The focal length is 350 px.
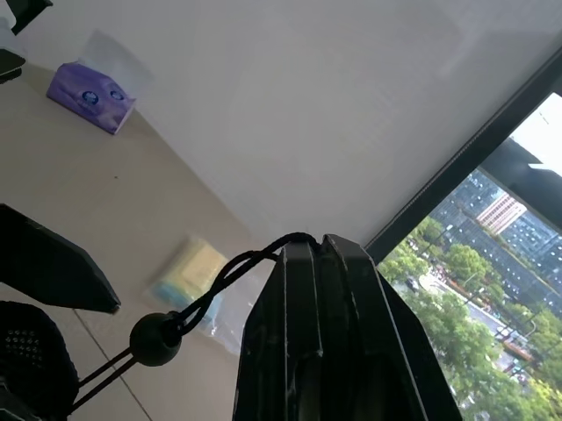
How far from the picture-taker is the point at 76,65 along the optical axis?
21.64 inches

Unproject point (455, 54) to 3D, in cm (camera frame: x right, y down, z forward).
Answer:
(42.2, -37.0, 81.1)

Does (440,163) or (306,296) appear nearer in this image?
(306,296)

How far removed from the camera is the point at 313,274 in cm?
7.3

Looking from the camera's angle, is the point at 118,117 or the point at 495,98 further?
the point at 495,98

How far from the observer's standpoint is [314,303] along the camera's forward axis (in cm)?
6.5

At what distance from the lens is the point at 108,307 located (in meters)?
0.151

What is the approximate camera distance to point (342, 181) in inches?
34.48

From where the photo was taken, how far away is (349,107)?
832mm

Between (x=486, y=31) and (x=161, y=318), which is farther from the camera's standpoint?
(x=486, y=31)

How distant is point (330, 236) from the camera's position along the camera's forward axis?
89mm

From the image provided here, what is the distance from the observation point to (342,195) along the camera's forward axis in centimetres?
88.8

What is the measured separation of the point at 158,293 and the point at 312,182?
0.551 metres

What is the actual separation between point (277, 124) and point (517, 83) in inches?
24.18

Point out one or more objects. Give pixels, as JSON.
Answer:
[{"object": "round black toggle", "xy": [155, 339]}]

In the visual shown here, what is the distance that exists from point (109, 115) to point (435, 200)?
80.9 cm

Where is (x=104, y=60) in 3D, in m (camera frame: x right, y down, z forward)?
(-0.304, -0.265, 0.604)

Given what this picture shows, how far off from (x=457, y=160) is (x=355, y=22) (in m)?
0.437
